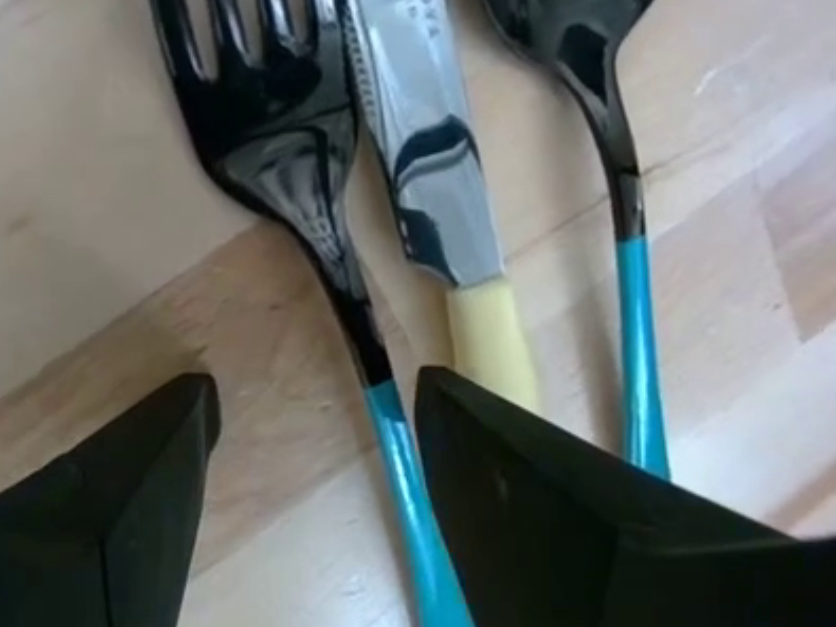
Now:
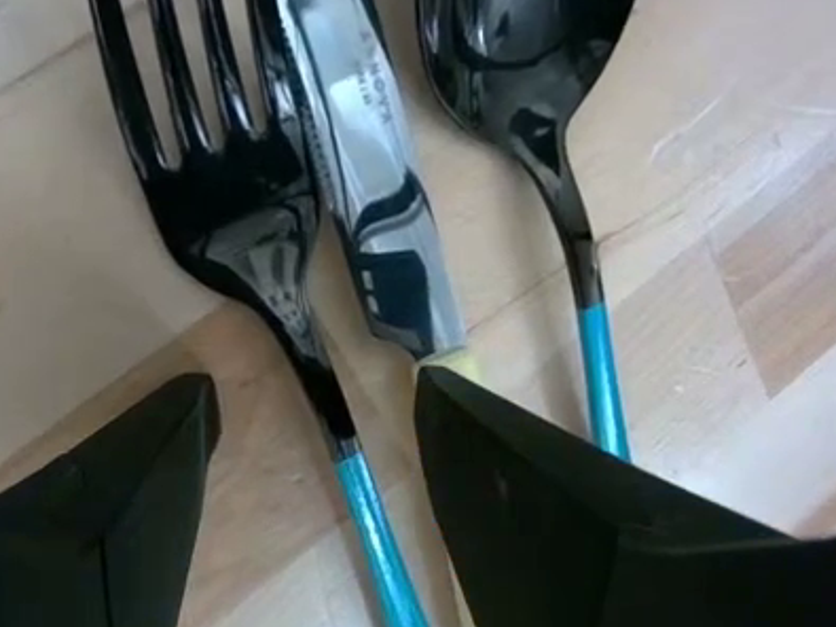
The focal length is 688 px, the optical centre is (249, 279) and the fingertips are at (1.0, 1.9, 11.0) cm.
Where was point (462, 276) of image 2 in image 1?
[502, 204]
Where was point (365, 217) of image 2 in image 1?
[408, 150]
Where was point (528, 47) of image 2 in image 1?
out of view
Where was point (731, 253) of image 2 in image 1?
[775, 191]
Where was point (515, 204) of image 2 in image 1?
[559, 130]
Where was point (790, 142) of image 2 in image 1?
out of view
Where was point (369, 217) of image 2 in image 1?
[412, 151]
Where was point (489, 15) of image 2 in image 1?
out of view
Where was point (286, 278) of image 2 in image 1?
[322, 197]
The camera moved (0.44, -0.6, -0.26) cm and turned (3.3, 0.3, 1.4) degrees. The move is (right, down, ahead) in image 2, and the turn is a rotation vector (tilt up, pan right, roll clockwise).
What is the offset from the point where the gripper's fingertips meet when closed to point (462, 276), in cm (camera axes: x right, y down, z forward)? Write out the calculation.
In image 1: (502, 204)
Lens distortion: small
Corrected for the turn = (502, 204) rotated by (-3.3, -0.3, -1.4) degrees = (495, 238)
Disparity in y = 238 - 276 = -38 px
Pixels from centre = 238 - 279 = -41 px
Depth = (focal length × move down - pixels from centre × move ahead) / disparity = (688 × (-0.6) - (-41) × (-0.26)) / (-38) = (-412.8 - 10.66) / (-38) = -423.46 / (-38) = 11.1 cm
Right of the camera = (x - centre x) × depth / focal length = (462 - 249) × 11.1 / 688 = 3.4 cm
Down from the camera = (y - centre y) × depth / focal length = (276 - 279) × 11.1 / 688 = 0.0 cm
Offset = (right, down, depth) - fingertips = (3.4, 0.0, 11.1) - (1.0, 1.9, 11.0) = (2.4, -1.9, 0.1) cm
Between the fingers? maybe
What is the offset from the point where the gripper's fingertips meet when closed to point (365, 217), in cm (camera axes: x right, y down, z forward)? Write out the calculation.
In image 1: (408, 150)
Lens distortion: small
Corrected for the turn = (408, 150) rotated by (-3.3, -0.3, -1.4) degrees = (400, 187)
Disparity in x = 400 - 365 = 35 px
Pixels from centre = 400 - 249 = 151 px
Depth = (focal length × move right - pixels from centre × move ahead) / disparity = (688 × 0.44 - 151 × (-0.26)) / 35 = (302.72 - (-39.26)) / 35 = 341.98 / 35 = 9.8 cm
Right of the camera = (x - centre x) × depth / focal length = (365 - 249) × 9.8 / 688 = 1.7 cm
Down from the camera = (y - centre y) × depth / focal length = (217 - 279) × 9.8 / 688 = -0.9 cm
Offset = (right, down, depth) - fingertips = (1.7, -0.9, 9.8) - (1.0, 1.9, 11.0) = (0.7, -2.8, -1.2) cm
Between the fingers? no
